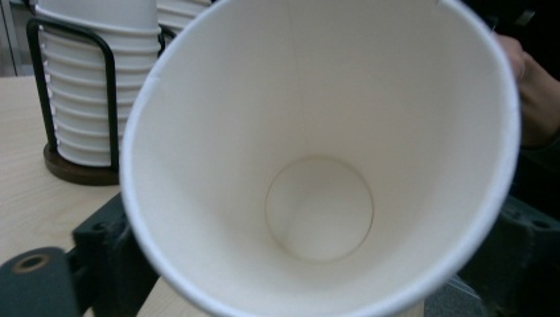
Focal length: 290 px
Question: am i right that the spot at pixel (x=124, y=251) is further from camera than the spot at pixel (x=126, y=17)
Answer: No.

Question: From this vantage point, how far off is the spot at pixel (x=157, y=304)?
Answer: 17.5 centimetres.

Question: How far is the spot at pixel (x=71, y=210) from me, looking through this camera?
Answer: 22.4 centimetres.

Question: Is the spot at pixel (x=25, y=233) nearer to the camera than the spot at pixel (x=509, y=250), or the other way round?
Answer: The spot at pixel (x=509, y=250).

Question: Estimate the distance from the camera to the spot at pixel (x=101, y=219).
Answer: 6.6 centimetres.

